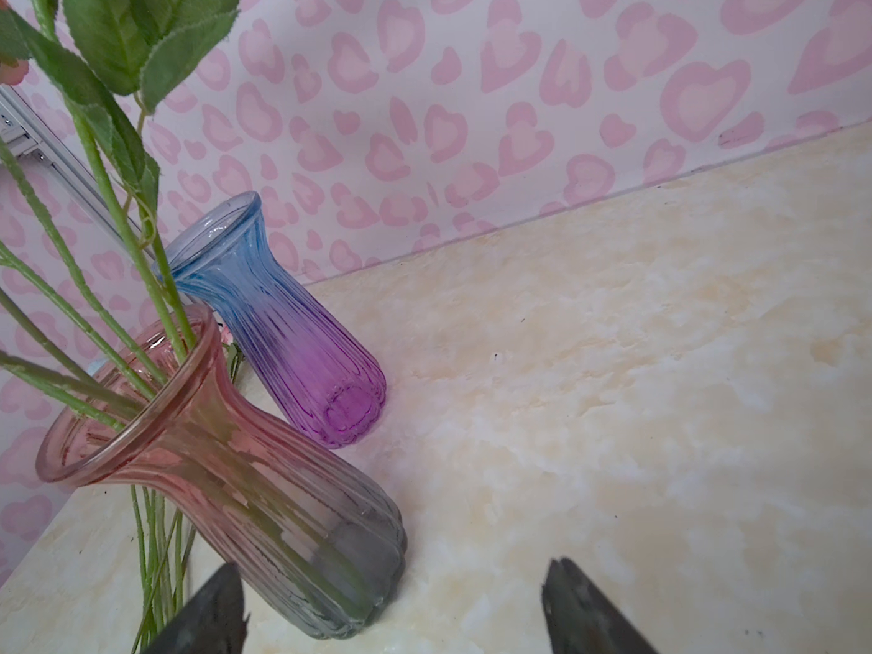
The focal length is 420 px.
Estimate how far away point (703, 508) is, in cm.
24.3
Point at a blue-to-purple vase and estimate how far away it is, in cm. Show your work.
Position in the image: (291, 333)
Edge pixels: (201, 218), (358, 439)
Apparent span = sqrt((358 - 201)**2 + (439 - 218)**2) = 271 px
Actual span ~ 23.5 cm
Depth = focal length * actual span / apparent span = 420 * 23.5 / 271 = 36.4 cm
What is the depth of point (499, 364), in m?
0.394
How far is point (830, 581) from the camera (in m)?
0.200
